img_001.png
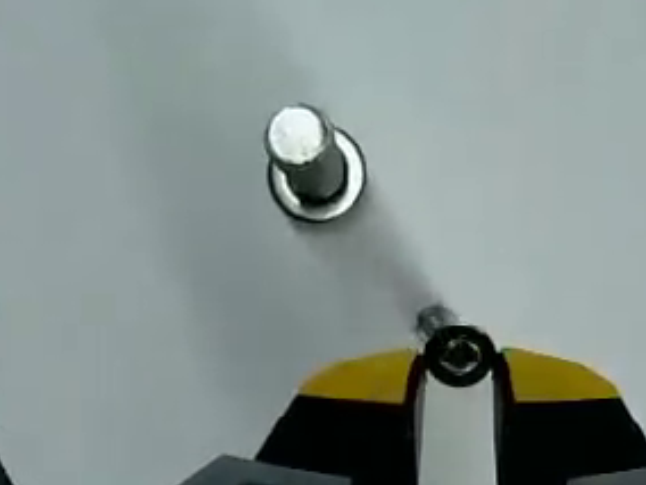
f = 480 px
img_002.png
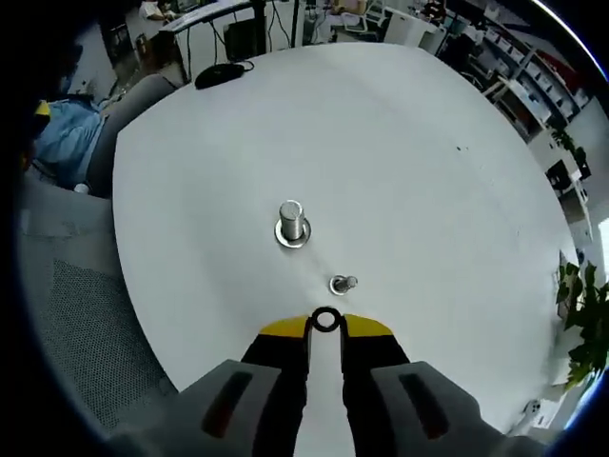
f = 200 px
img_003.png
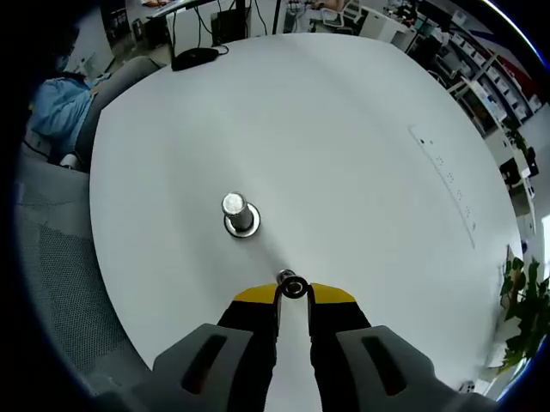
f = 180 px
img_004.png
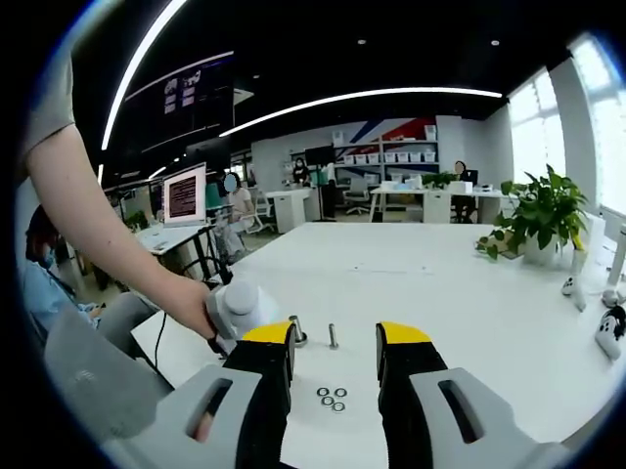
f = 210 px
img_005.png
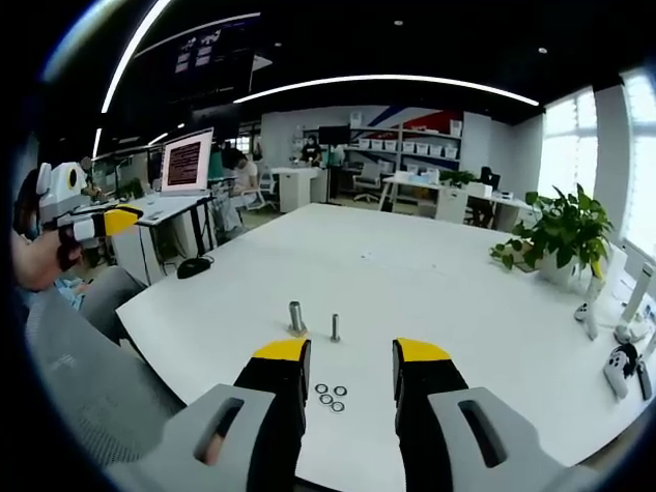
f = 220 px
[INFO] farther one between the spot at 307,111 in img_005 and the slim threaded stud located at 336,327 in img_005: the spot at 307,111 in img_005
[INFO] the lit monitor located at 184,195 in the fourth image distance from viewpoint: 726 mm
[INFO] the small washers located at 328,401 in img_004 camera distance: 235 mm
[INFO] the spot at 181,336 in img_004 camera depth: 355 mm
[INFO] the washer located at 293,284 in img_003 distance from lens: 118 mm
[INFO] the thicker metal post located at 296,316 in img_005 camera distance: 359 mm
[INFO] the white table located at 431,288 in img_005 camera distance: 505 mm
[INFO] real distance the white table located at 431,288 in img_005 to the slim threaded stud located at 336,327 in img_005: 295 mm
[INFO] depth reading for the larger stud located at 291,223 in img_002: 159 mm
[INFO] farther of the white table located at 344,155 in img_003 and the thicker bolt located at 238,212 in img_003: the white table
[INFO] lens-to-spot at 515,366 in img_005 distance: 241 mm
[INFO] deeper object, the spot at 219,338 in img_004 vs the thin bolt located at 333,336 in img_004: the thin bolt located at 333,336 in img_004
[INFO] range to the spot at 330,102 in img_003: 266 mm
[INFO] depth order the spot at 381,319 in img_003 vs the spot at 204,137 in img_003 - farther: the spot at 204,137 in img_003
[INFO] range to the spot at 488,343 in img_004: 272 mm
